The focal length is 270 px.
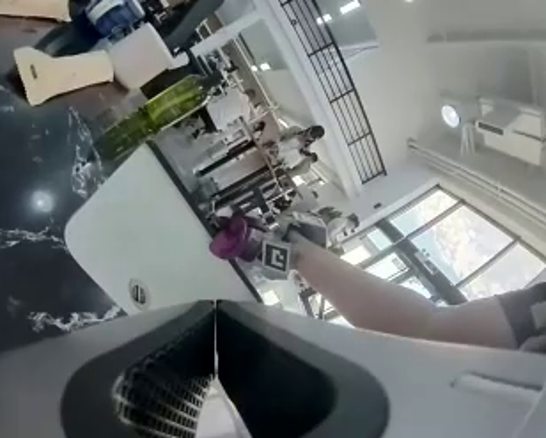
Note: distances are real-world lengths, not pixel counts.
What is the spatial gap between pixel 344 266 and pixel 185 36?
150.2 centimetres

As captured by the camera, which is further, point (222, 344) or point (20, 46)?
point (20, 46)

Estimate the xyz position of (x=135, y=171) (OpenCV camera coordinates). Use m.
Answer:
(-0.180, -0.060, 0.316)

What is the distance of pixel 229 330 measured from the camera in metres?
0.099

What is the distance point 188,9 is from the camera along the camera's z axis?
97.5 centimetres

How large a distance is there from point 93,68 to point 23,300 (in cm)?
27.0

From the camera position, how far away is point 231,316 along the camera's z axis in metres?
0.098

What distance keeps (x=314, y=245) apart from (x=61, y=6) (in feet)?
1.776

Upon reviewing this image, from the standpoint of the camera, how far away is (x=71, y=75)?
187 mm

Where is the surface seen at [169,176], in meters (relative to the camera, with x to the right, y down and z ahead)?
(-0.177, -0.071, 0.431)

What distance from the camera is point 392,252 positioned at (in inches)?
201.49

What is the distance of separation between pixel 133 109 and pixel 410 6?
5857 millimetres

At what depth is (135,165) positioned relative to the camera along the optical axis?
0.319 metres

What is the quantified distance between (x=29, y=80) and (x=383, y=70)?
625.6 centimetres

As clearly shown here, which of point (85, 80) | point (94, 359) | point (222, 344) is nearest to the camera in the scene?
point (94, 359)

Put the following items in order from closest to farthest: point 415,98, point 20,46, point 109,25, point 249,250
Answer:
point 20,46
point 109,25
point 249,250
point 415,98

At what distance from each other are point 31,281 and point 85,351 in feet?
0.281

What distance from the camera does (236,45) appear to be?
485.3 cm

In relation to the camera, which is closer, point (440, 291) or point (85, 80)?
point (85, 80)

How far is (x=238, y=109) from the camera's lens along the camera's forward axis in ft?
11.654

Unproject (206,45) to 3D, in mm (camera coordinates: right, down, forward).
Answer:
(-1273, -3613, 4696)

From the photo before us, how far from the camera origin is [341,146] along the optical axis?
5952mm

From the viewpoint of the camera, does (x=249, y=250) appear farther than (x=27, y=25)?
Yes
